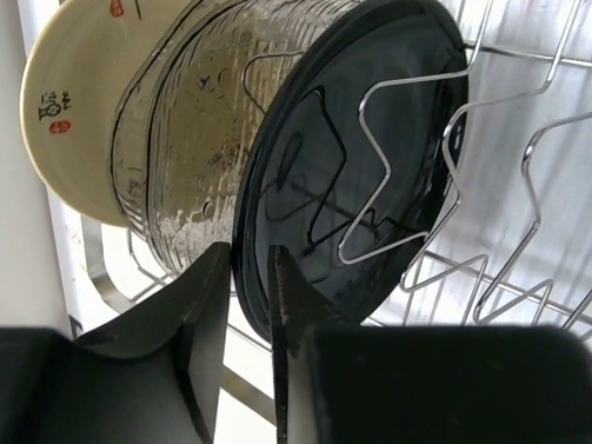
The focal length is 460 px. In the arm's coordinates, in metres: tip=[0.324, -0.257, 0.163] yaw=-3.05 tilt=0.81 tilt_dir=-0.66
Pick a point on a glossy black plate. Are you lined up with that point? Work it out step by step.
Glossy black plate: pixel (313, 171)
Where the gripper would land if it went straight down: (252, 251)
Error right in the image ≈ 0.005 m
Error up in the image ≈ 0.022 m
Image right, in the arm's axes = (cos(yaw), sin(yaw)) = (cos(-3.05), sin(-3.05)) = (-0.996, -0.091)
Image up, in the arm's axes = (-sin(yaw), cos(yaw)) = (0.091, -0.996)
Move = error right · image right + error up · image up = 0.005 · (-0.996, -0.091) + 0.022 · (0.091, -0.996) = (-0.003, -0.022) m
Goal = tip + move = (0.324, -0.257) + (-0.003, -0.022) = (0.321, -0.279) m
Length of the move = √((-0.003)² + (-0.022)²) = 0.022 m
Lined up (within 0.02 m)? 0.022 ≥ 0.02, so no
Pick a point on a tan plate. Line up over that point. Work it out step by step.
Tan plate: pixel (101, 33)
Where the gripper would land if it went straight down: (252, 251)
Error right in the image ≈ -0.126 m
Error up in the image ≈ 0.066 m
Image right, in the arm's axes = (cos(yaw), sin(yaw)) = (cos(-3.05), sin(-3.05)) = (-0.996, -0.091)
Image up, in the arm's axes = (-sin(yaw), cos(yaw)) = (0.091, -0.996)
Move = error right · image right + error up · image up = -0.126 · (-0.996, -0.091) + 0.066 · (0.091, -0.996) = (0.132, -0.054) m
Goal = tip + move = (0.324, -0.257) + (0.132, -0.054) = (0.456, -0.311) m
Length of the move = √(0.132² + (-0.054)²) = 0.143 m
Already lined up (within 0.02 m)? 0.143 ≥ 0.02, so no
